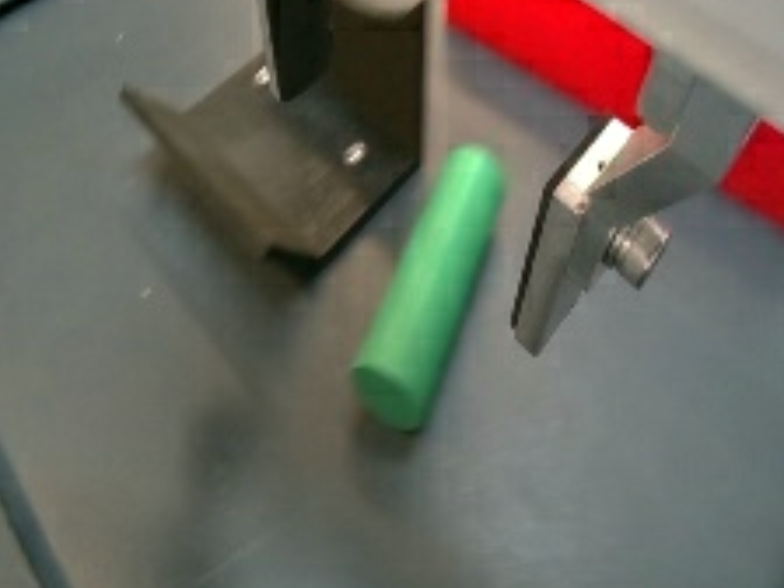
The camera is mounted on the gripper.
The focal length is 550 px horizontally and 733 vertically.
**Question:** With the gripper opened to 0.058 meters, will the peg fit between the fingers? Return JSON.
**Answer:** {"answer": true}

**Question:** What is the distance between the camera and the peg? Measure in metres. Return JSON.
**Answer:** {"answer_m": 0.224}

